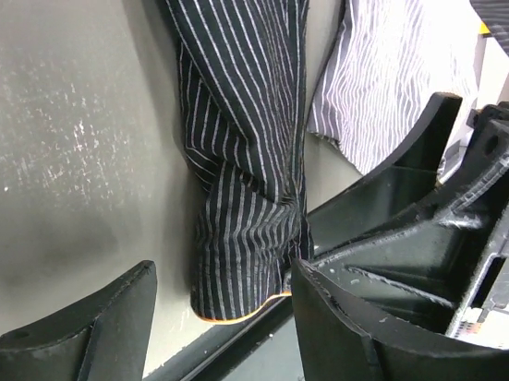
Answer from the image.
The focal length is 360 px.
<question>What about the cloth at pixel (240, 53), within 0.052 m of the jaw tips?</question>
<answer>no</answer>
